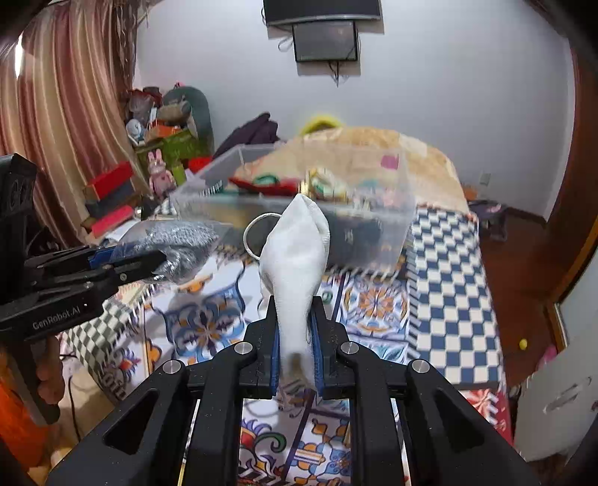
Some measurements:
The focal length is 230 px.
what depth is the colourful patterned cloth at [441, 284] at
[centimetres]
About 19.5 centimetres.
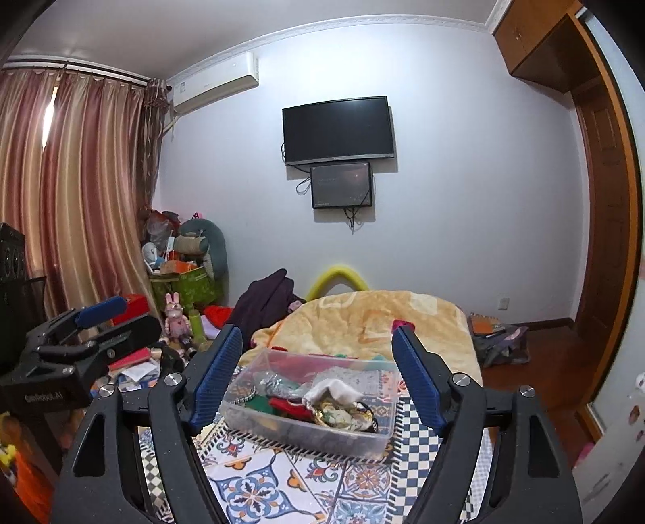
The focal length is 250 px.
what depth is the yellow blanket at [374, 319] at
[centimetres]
About 88.2 centimetres.
